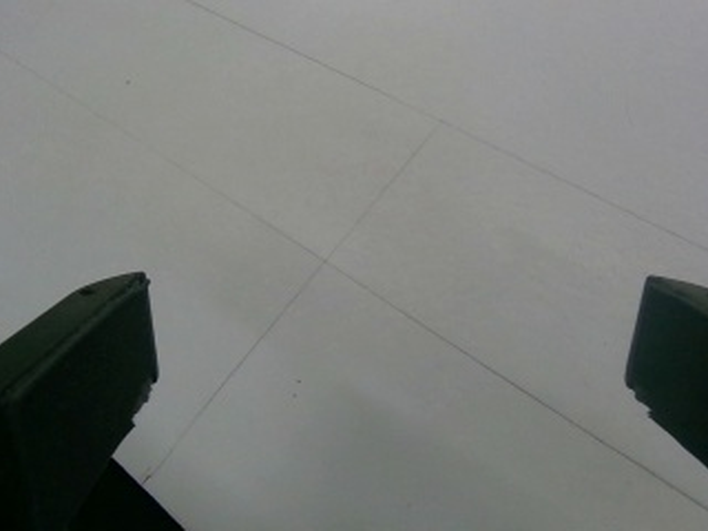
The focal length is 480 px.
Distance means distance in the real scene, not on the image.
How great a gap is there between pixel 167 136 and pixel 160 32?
0.267 feet

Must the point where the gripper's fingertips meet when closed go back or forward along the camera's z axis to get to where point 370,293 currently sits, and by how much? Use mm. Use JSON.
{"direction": "forward", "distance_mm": 86}

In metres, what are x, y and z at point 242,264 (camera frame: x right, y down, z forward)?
(-0.048, -0.001, 0.208)

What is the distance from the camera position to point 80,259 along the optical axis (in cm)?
21.3

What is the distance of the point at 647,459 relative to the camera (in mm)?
167

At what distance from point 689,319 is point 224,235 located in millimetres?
177

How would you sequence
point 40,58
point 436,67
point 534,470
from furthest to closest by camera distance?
point 40,58, point 436,67, point 534,470

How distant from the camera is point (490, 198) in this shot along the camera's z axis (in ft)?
0.71

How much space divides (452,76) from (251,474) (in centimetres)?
20.9

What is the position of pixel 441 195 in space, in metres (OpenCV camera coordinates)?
(0.039, -0.031, 0.218)

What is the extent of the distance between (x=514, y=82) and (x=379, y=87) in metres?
0.07

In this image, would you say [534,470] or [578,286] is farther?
[578,286]

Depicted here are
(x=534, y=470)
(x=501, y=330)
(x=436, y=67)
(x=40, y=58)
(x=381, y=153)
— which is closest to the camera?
(x=534, y=470)

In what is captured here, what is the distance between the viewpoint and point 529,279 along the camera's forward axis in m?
0.20

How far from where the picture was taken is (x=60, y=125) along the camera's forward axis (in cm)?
24.9

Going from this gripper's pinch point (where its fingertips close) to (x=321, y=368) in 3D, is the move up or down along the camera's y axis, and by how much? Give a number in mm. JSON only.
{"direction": "down", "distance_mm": 33}

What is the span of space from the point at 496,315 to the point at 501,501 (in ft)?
0.22

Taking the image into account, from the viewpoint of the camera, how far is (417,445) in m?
0.17

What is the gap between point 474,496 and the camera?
0.16 m

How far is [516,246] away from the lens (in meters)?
0.20

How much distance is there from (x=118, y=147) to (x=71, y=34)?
0.10 m

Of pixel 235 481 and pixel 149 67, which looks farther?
pixel 149 67

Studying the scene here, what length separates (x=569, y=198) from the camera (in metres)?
0.21

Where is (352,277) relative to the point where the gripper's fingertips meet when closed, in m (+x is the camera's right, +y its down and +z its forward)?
(-0.007, -0.001, 0.090)

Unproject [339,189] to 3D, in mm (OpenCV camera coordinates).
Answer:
(-7, -35, 222)

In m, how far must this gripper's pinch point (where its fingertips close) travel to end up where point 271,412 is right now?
0.09
